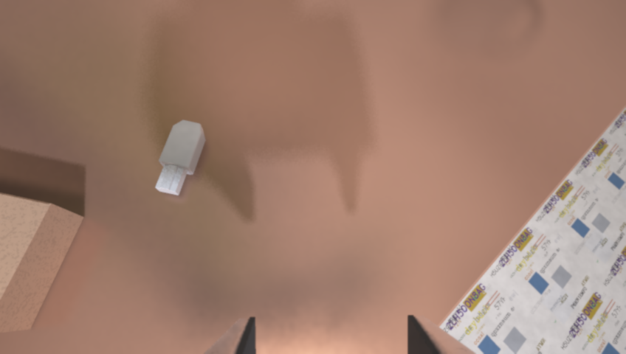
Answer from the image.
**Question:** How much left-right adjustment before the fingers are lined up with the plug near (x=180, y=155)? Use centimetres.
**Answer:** Left by 8.3 centimetres.

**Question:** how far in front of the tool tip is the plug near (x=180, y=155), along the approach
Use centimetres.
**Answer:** ~7.8 centimetres.

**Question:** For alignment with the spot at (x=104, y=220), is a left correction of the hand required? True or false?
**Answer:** True.

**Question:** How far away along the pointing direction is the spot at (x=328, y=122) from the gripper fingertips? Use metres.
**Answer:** ~0.112 metres.

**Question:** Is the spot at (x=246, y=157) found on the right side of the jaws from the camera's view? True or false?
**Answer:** False.

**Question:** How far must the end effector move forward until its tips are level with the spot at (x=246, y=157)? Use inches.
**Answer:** ~3.8 inches.

